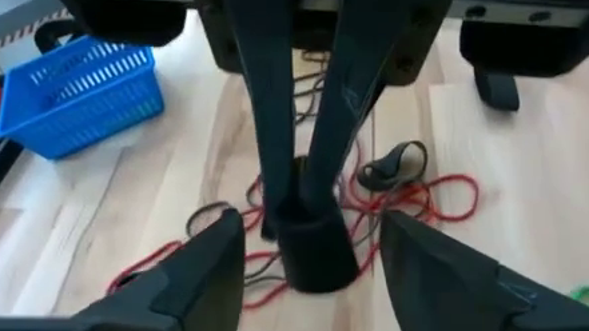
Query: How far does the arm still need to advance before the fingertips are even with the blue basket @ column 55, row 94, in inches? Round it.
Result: 15 inches
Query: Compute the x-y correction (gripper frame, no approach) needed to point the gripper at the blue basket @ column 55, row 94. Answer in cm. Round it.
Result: left: 25 centimeters, down: 5 centimeters
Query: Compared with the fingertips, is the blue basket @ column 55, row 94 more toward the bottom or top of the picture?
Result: top
